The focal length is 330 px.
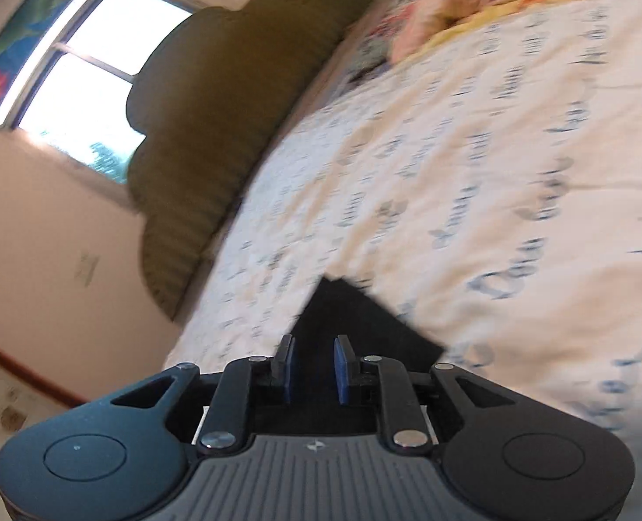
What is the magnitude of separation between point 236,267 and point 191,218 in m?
0.974

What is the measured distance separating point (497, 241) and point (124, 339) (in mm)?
1735

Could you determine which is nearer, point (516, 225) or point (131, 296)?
point (516, 225)

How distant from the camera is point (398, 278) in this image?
0.650 ft

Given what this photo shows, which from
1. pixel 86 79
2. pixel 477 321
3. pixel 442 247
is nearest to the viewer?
pixel 477 321

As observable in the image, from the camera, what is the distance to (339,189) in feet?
1.122

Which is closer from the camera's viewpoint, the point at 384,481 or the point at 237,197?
the point at 384,481

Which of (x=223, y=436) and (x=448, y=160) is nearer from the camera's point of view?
(x=223, y=436)

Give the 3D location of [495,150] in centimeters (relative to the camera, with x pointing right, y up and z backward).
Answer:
(10.5, 6.7, -16.9)

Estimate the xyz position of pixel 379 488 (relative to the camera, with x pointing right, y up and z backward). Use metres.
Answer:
(0.010, -0.037, -0.043)

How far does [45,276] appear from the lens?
122.9 centimetres

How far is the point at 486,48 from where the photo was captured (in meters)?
0.227

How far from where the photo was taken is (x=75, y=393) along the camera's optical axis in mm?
1350

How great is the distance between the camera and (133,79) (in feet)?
4.101

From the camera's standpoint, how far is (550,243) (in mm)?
114

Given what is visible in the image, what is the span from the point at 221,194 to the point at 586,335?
4.972 feet

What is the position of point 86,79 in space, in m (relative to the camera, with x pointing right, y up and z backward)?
(-1.201, 0.948, -1.166)

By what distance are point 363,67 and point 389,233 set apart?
0.656 m

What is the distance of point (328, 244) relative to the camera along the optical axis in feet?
0.994

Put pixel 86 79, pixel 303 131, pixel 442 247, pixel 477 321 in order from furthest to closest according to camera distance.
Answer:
1. pixel 86 79
2. pixel 303 131
3. pixel 442 247
4. pixel 477 321

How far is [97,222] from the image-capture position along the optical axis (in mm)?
1308

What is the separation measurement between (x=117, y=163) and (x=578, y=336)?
172.1 cm

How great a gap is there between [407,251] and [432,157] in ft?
0.261
